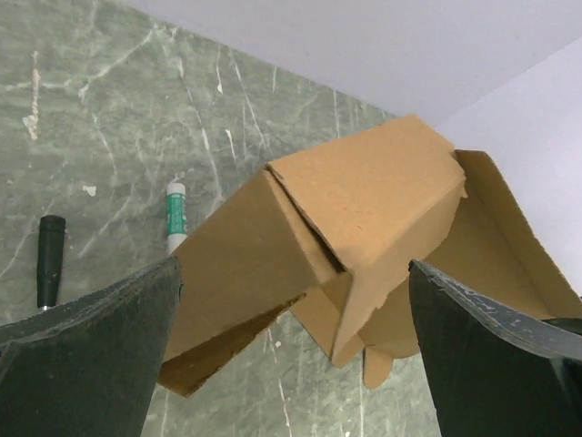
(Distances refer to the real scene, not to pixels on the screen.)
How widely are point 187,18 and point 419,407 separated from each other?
65.4 centimetres

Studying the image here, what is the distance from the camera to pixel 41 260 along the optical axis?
0.33m

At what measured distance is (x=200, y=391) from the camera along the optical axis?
1.247 ft

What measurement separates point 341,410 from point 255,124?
0.41 metres

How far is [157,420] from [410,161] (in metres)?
0.30

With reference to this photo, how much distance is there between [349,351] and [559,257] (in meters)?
0.56

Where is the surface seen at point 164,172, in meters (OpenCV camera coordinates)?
(-0.143, -0.052, 0.451)

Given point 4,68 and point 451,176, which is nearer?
point 451,176

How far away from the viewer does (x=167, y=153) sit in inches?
18.30

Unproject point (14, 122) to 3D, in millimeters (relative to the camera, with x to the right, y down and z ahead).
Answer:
(-255, -88, 371)

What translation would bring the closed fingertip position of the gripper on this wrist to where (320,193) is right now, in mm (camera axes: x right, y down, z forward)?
(13, -30, 39)

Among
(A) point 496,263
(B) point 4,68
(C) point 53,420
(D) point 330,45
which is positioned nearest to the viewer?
(C) point 53,420

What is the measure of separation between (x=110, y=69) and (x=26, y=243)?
228 mm

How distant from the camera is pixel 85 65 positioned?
44.2 centimetres

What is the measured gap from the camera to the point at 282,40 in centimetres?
63.6

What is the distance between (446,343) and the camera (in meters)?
0.10

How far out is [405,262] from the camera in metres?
0.24

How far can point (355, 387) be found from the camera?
1.662 ft

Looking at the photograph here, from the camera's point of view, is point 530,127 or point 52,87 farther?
point 530,127

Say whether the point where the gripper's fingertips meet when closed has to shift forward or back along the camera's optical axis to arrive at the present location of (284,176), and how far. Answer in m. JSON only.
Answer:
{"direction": "forward", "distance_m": 0.032}

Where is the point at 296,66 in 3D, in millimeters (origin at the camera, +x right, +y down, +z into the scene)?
(11, -270, 696)

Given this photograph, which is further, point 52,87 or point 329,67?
point 329,67

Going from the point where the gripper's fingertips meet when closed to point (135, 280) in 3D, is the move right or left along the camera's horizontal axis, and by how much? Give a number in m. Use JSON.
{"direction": "left", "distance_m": 0.046}

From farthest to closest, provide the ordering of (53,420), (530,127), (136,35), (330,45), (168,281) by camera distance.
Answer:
1. (530,127)
2. (330,45)
3. (136,35)
4. (168,281)
5. (53,420)

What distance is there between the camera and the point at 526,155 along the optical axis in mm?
849

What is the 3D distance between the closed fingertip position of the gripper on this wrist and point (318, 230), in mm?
31

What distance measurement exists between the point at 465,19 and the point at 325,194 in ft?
2.18
